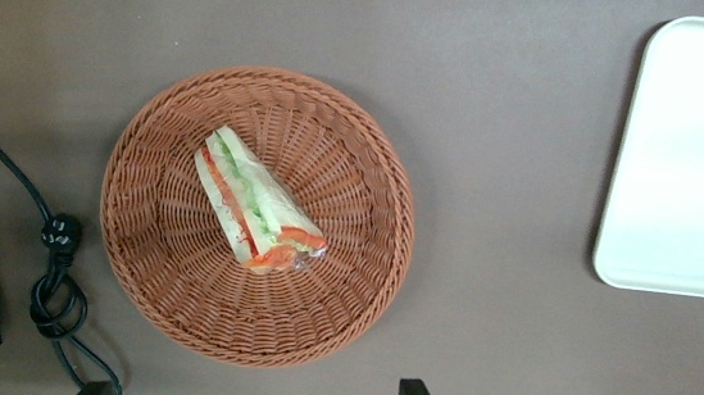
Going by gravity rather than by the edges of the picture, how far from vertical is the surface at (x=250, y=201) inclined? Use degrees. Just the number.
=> 43
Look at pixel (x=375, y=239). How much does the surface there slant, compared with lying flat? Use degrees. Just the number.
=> 57
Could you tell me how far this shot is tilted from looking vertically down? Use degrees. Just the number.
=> 14
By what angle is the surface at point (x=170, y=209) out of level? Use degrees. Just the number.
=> 2
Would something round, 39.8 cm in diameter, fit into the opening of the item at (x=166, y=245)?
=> nope
